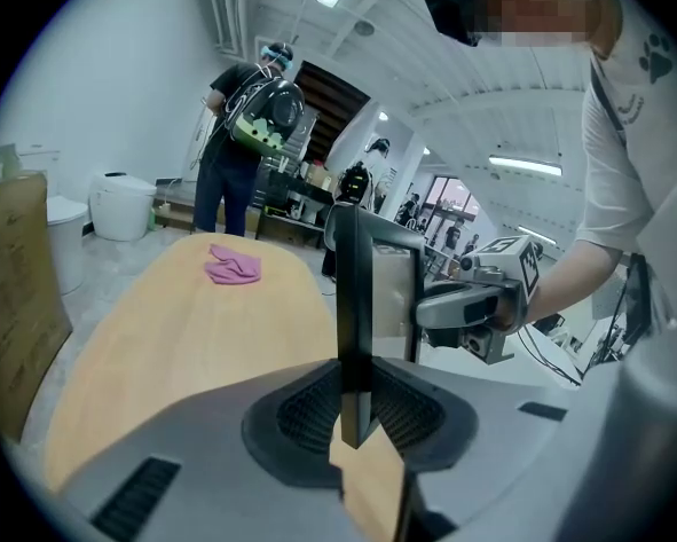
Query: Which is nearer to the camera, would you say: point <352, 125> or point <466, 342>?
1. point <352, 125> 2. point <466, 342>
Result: 2. point <466, 342>
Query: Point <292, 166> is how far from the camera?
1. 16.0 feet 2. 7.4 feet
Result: 2. 7.4 feet
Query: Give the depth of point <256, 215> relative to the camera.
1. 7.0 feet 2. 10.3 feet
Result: 1. 7.0 feet
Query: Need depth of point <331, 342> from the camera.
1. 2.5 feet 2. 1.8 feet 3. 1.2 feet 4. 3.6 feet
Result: 3. 1.2 feet
